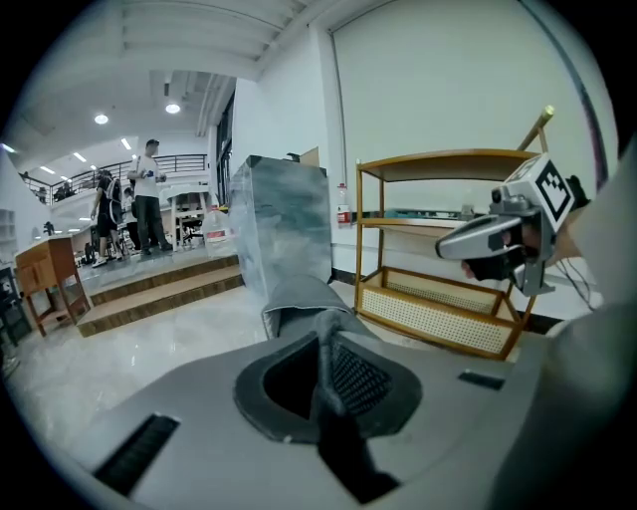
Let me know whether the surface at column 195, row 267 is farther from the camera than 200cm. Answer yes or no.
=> no
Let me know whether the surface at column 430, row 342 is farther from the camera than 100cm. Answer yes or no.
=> no
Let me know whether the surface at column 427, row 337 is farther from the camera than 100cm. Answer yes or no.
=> no
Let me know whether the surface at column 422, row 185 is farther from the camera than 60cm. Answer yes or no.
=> yes
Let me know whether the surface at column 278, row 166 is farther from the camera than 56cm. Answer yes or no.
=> yes
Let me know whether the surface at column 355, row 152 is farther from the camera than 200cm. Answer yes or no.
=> no
